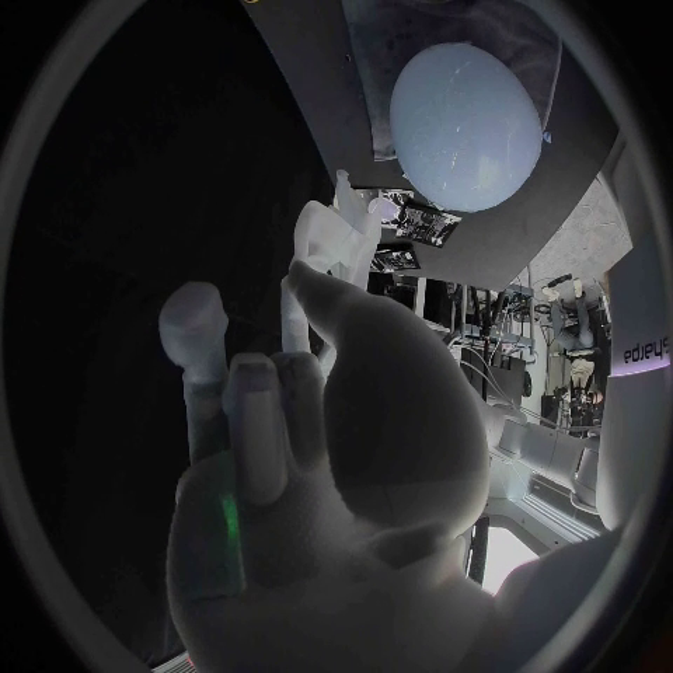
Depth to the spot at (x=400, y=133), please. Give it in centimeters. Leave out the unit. 15.6
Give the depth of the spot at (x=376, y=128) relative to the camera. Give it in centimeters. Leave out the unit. 25.3
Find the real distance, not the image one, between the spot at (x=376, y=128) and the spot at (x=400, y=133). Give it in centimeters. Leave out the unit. 15.3
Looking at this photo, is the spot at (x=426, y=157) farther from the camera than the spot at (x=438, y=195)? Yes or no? no
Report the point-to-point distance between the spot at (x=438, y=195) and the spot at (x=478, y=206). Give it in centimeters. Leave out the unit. 5.2
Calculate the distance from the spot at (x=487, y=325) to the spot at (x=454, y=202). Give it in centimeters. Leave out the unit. 73.9
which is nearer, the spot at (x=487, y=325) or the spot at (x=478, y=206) spot at (x=478, y=206)
